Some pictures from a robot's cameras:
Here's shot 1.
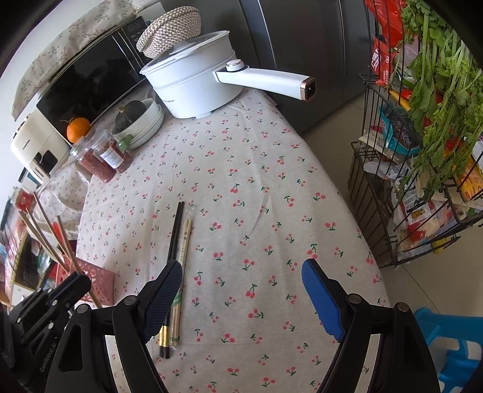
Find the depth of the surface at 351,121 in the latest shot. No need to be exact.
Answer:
roughly 26 in
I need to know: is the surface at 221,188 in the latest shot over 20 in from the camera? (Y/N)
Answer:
N
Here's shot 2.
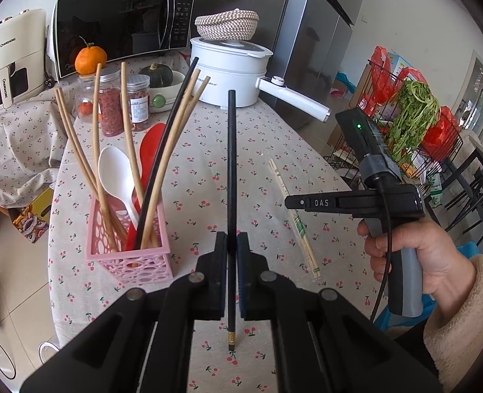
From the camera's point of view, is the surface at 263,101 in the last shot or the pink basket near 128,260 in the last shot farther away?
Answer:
the surface at 263,101 in the last shot
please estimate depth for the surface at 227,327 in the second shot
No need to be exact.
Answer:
roughly 8 in
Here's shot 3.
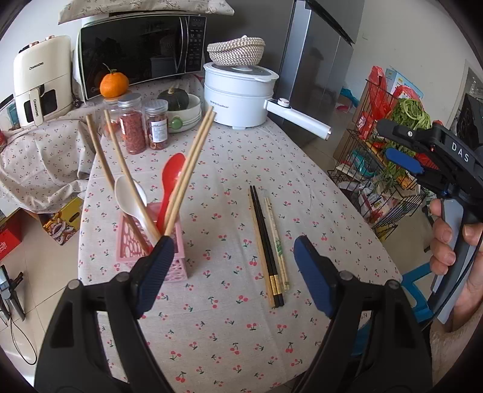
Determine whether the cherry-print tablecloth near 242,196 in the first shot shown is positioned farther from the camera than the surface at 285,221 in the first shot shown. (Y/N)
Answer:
Y
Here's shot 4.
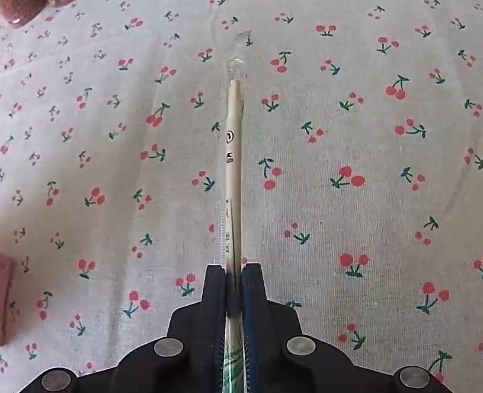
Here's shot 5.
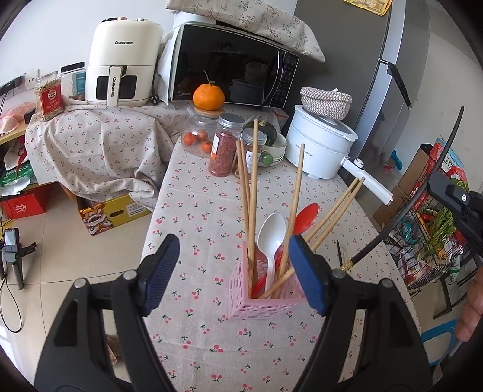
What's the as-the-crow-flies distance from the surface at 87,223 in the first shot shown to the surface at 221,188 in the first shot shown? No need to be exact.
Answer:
roughly 16 in
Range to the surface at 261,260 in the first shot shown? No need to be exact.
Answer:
roughly 9 in
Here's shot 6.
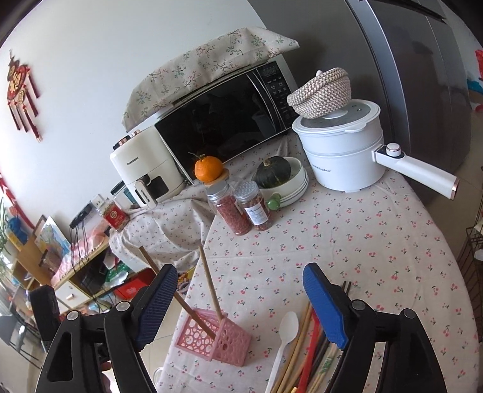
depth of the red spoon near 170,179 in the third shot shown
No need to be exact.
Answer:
roughly 8 in
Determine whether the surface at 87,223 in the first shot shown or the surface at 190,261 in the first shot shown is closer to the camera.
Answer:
the surface at 190,261 in the first shot shown
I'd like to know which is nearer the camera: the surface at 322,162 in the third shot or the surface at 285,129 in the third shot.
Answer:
the surface at 285,129 in the third shot
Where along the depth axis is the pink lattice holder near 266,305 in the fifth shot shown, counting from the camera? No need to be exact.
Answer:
roughly 6 in
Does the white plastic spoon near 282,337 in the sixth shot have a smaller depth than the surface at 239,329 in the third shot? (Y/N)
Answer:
N
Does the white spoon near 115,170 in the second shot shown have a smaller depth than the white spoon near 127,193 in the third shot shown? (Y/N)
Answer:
Y
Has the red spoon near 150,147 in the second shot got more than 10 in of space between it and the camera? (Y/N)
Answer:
N
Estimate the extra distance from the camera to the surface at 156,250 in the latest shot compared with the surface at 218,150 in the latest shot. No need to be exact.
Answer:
roughly 4 in
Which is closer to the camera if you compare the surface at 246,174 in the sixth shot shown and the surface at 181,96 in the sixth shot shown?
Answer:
the surface at 181,96 in the sixth shot shown
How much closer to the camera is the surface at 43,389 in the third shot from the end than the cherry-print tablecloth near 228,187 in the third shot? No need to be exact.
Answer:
13 in
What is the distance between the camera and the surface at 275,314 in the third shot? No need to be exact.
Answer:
roughly 9 in
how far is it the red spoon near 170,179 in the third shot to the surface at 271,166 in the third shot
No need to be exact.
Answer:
roughly 12 in
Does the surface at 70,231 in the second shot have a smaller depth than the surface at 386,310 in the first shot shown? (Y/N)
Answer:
N
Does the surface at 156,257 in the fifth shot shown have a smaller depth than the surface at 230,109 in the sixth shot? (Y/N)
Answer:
Y
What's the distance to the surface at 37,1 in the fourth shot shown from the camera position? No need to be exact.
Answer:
roughly 12 in
